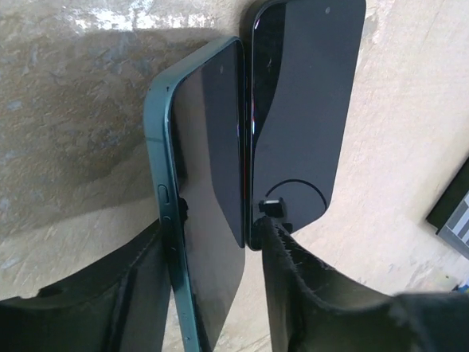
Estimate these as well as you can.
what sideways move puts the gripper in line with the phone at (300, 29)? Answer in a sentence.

The lateral shift required before the jaws line up with the phone at (300, 29) is 3.7cm to the right.

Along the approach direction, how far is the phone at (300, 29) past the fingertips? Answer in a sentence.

Counting only the direction the gripper points, the phone at (300, 29) is ahead of the jaw tips by 6.8cm.

